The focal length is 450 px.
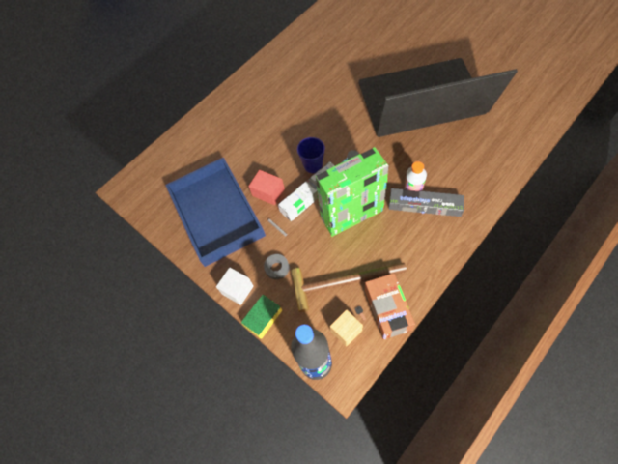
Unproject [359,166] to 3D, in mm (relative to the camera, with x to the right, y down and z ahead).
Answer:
(118, -152, 1050)

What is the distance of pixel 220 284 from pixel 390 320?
42.3 cm

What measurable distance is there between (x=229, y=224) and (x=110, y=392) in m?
1.167

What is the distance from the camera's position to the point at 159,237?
1.262 metres

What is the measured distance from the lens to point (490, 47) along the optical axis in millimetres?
1469

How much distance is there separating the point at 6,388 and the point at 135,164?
4.401 feet

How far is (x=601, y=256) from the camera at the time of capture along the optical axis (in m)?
0.912

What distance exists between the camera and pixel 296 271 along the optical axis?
115.4cm

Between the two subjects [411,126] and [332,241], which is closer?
[332,241]

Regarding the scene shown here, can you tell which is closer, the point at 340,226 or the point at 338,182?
the point at 338,182

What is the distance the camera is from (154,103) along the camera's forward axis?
8.700 ft

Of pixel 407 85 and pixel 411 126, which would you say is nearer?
pixel 411 126

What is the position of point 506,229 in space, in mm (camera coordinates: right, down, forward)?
(926, -11, 2112)

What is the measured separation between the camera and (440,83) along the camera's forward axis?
140.5 centimetres

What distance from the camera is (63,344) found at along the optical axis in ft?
6.721

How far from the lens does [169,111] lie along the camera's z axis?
2.615 m

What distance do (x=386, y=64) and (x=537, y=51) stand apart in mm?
480
